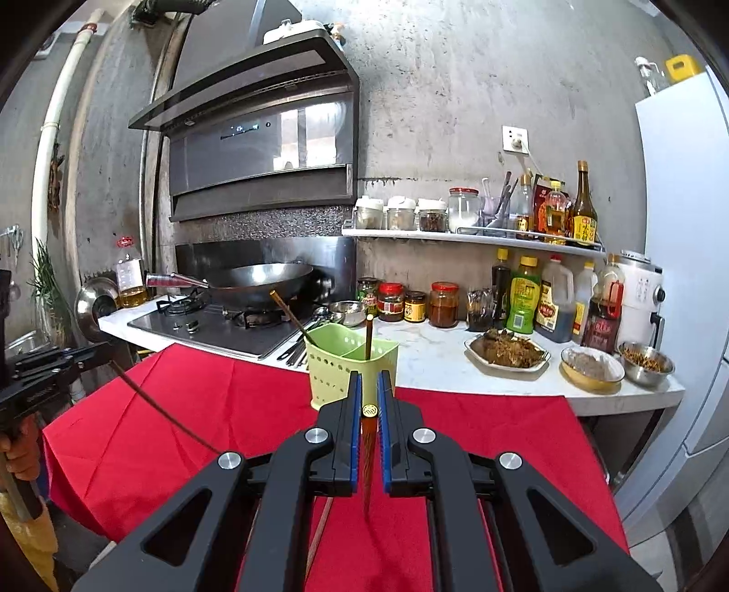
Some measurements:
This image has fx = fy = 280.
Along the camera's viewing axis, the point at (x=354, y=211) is 80.9 cm out.
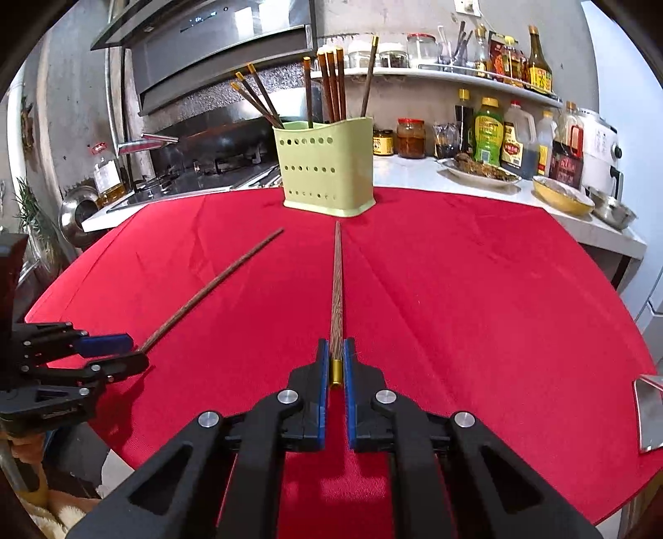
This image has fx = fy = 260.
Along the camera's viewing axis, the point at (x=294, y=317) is 20.3 cm out.
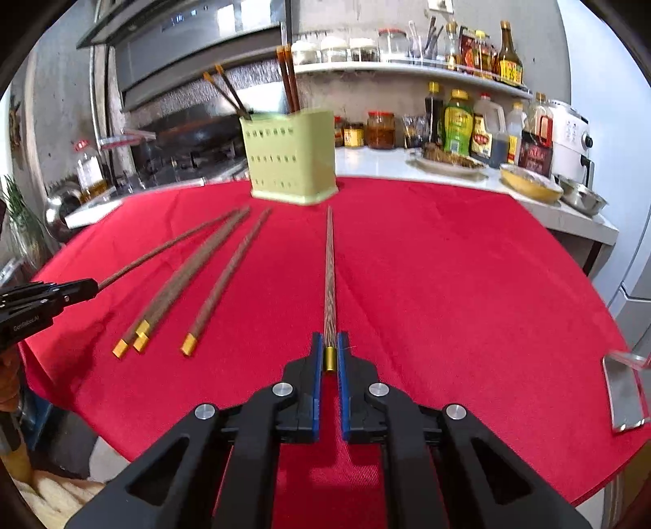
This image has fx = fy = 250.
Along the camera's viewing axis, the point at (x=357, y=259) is 23.6 cm out.
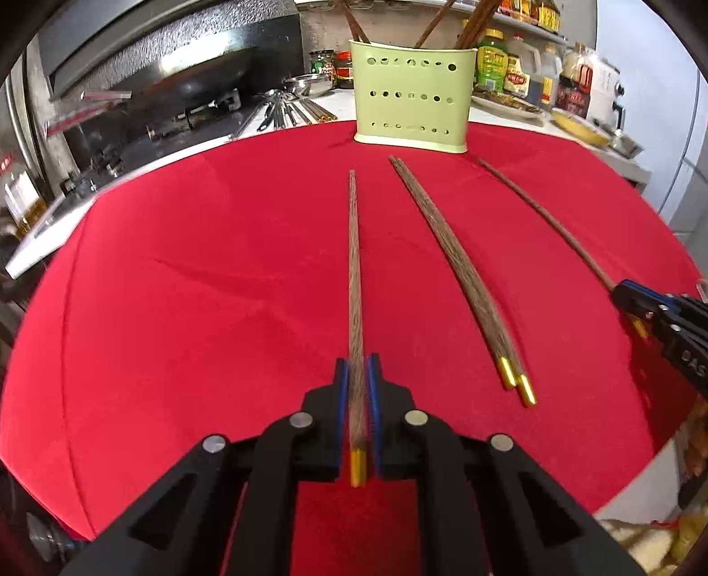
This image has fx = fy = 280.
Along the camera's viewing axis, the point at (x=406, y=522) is 8.4 cm out.
